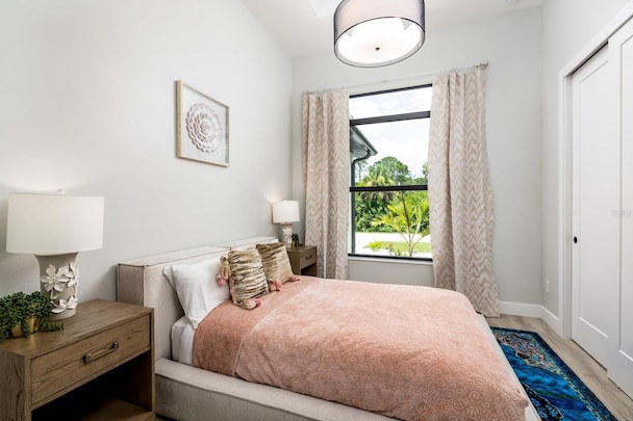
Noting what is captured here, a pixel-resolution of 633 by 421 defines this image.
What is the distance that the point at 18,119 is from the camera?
1.28 metres

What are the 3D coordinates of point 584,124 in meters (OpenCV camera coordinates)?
(2.16, -0.69, 2.31)

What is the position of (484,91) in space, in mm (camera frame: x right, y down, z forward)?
(1790, -1261, 3055)

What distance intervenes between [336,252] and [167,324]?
2.19 metres

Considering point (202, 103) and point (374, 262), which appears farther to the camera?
point (374, 262)

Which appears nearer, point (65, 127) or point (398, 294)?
point (65, 127)

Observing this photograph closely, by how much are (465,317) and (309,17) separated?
125 inches

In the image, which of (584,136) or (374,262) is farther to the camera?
(374,262)

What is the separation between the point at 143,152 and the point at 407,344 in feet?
6.31

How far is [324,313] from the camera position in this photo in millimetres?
1671

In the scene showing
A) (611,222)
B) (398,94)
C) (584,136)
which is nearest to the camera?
(611,222)

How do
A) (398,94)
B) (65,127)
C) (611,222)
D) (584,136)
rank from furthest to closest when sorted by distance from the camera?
(398,94) → (584,136) → (611,222) → (65,127)

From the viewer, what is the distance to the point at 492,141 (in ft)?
10.1

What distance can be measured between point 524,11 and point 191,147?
3.59 meters

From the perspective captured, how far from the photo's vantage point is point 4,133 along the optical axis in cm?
123

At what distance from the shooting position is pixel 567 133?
2492mm

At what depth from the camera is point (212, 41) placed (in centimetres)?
247

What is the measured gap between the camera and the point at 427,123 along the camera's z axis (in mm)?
3418

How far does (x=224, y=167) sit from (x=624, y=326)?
10.1ft

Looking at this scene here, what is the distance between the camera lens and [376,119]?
3.57 meters

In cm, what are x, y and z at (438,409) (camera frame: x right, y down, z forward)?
(47, 76, 109)

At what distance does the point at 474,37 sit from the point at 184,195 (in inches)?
134

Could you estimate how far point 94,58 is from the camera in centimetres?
158
